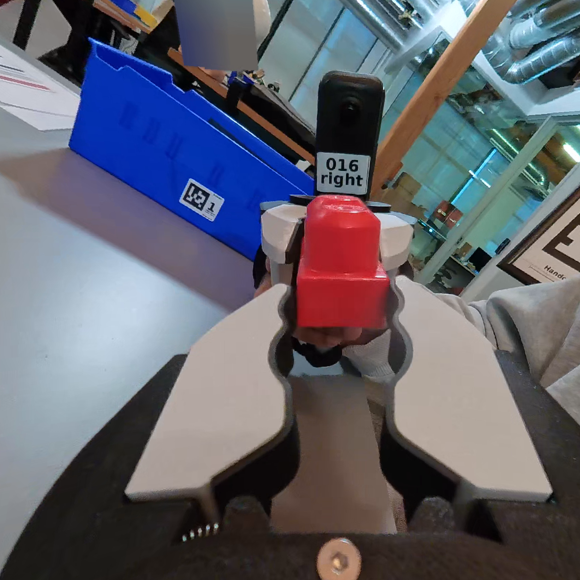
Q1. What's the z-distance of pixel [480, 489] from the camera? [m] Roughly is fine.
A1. approx. 0.06 meters

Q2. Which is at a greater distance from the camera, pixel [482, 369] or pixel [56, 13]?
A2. pixel [56, 13]

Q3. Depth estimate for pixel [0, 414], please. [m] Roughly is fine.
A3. approx. 0.16 meters

